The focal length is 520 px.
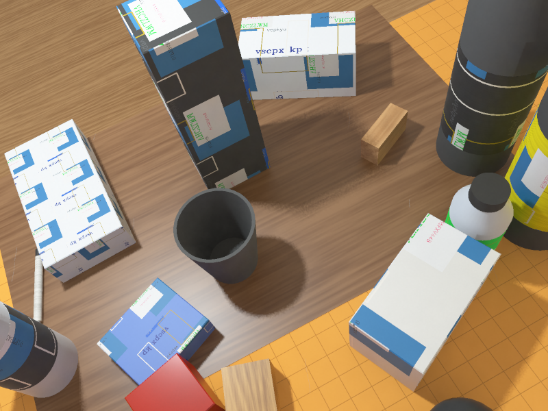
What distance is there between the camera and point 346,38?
56.4 centimetres

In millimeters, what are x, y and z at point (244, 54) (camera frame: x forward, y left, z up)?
(574, 33, 168)

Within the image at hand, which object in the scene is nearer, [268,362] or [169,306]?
[268,362]

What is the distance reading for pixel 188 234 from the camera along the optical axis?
0.487 m

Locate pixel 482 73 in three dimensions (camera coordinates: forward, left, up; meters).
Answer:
(0.420, -0.170, 0.107)

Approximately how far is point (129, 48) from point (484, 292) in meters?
1.736

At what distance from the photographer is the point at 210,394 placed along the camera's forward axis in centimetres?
43.3

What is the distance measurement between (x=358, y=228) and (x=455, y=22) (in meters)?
0.314

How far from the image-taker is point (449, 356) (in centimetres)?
45.8

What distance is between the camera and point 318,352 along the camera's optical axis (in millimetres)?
475

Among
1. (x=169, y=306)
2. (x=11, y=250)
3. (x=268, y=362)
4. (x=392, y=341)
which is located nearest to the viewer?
(x=392, y=341)

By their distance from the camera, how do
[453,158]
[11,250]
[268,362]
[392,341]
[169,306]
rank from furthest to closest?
1. [11,250]
2. [453,158]
3. [169,306]
4. [268,362]
5. [392,341]

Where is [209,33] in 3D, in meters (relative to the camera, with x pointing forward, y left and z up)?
(0.400, 0.050, 0.133)

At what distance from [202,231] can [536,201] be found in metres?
0.301

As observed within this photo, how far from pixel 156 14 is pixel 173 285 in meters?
0.262

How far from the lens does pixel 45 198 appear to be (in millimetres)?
553

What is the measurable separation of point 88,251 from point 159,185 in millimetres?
111

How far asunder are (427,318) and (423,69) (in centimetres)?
33.8

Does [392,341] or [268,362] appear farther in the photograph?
[268,362]

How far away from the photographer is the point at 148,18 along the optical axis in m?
0.403

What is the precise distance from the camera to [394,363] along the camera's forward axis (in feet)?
1.354

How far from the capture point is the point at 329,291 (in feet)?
1.645
